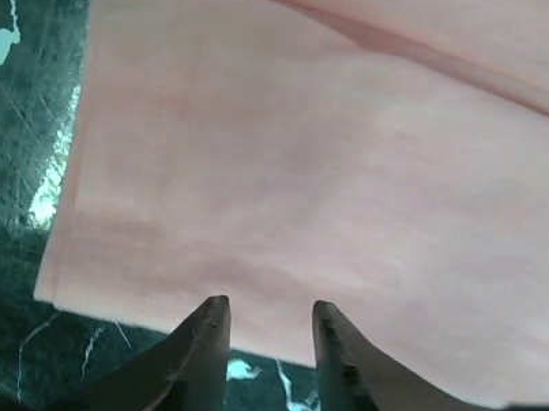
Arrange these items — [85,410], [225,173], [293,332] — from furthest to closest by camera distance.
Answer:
[293,332], [225,173], [85,410]

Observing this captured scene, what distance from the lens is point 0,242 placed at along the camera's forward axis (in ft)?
0.588

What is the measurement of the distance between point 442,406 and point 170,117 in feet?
0.394

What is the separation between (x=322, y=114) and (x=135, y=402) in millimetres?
114

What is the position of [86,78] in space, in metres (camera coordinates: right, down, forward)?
(-0.055, -0.037, 0.160)

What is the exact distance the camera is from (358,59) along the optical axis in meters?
0.163

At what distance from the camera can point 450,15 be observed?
0.159 metres

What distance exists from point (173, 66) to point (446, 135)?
0.089 metres

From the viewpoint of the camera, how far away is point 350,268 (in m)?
0.193

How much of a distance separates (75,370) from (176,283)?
0.190 ft

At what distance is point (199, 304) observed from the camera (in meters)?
0.195

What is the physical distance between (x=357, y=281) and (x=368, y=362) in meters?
0.098

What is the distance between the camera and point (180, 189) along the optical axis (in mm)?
176

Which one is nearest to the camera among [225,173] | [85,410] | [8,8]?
[85,410]

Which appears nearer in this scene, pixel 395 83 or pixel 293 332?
pixel 395 83

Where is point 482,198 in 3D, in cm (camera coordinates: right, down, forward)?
(7.2, -0.2, 18.5)

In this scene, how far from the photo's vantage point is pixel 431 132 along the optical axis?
0.570 feet

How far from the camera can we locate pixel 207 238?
0.184 meters

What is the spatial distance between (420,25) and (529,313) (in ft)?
0.401

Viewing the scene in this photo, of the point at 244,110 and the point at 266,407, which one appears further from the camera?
the point at 266,407

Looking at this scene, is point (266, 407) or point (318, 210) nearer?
point (318, 210)

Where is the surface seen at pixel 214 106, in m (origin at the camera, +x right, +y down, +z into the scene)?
(-0.018, -0.030, 0.166)

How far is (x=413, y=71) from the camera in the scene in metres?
0.165
